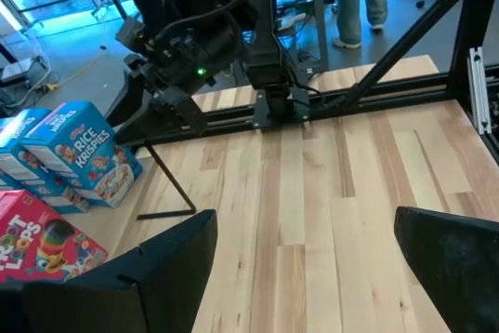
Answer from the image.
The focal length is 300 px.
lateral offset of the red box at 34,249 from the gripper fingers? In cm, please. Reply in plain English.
The side offset from the fingertips to the red box at 34,249 works out to 23.1 cm left.
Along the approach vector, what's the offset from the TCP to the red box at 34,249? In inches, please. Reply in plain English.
The red box at 34,249 lies ahead of the gripper tips, along the gripper axis, by 5.2 in.
